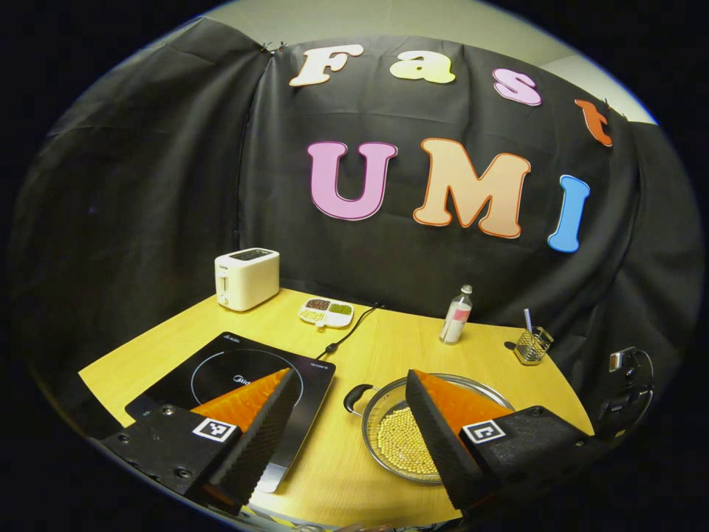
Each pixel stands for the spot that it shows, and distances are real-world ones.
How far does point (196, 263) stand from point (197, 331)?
0.984 feet

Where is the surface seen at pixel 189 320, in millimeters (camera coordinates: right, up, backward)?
(-459, -168, -524)

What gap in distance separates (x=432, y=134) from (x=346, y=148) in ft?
0.869

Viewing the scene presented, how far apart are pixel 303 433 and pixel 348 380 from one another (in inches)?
7.34

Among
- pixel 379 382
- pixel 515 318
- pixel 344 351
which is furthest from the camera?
pixel 515 318

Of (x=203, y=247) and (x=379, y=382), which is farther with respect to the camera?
(x=203, y=247)

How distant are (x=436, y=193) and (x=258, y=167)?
61.8cm

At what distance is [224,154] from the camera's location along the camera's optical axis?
2.175 ft

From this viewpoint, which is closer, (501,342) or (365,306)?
(501,342)

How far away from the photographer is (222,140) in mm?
629

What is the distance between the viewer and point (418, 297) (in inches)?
28.69

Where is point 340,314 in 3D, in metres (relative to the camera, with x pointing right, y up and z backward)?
(-0.041, -0.158, -0.664)

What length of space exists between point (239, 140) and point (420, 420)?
3.249 feet

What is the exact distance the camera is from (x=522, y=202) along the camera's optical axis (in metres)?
0.525

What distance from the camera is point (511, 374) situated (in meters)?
0.437

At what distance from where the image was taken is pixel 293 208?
2.563ft

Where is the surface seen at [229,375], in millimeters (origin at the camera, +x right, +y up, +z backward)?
(-205, -202, -308)

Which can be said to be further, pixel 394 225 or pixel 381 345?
pixel 394 225

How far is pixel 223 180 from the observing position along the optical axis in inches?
27.44

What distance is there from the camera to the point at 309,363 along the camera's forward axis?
38.3 cm

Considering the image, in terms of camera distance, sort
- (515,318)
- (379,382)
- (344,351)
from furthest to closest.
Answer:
(515,318), (344,351), (379,382)

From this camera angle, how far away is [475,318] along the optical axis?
2.292 feet

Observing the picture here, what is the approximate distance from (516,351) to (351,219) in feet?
2.214
